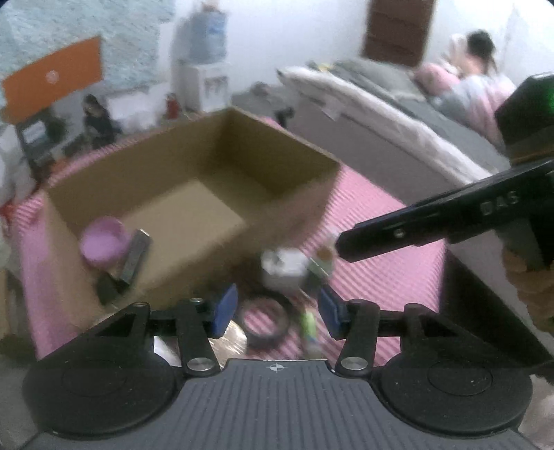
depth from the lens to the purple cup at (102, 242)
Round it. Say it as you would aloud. twenty-nine centimetres
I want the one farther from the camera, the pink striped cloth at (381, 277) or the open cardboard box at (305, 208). the pink striped cloth
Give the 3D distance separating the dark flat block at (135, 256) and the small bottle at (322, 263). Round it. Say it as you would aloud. twenty-two centimetres
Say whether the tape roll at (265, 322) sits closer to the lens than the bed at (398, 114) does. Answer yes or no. yes
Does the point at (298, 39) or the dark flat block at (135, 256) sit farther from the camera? the point at (298, 39)
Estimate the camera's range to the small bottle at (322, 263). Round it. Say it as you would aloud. twenty-five centimetres
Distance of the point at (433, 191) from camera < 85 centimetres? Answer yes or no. yes
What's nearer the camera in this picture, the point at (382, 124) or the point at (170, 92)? the point at (382, 124)
